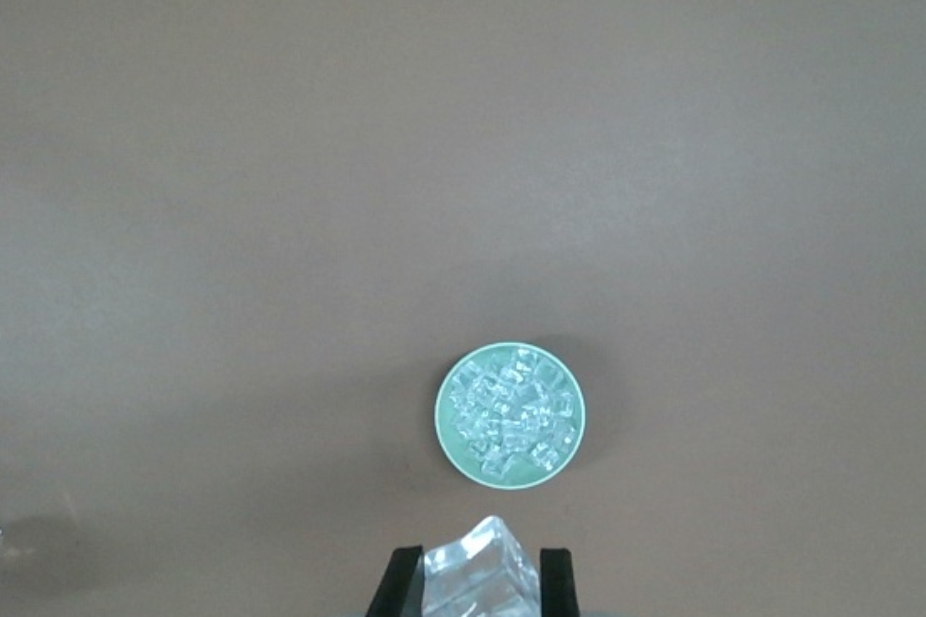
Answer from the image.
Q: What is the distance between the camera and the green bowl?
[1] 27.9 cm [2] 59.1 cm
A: [2] 59.1 cm
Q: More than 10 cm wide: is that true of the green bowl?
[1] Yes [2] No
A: [1] Yes
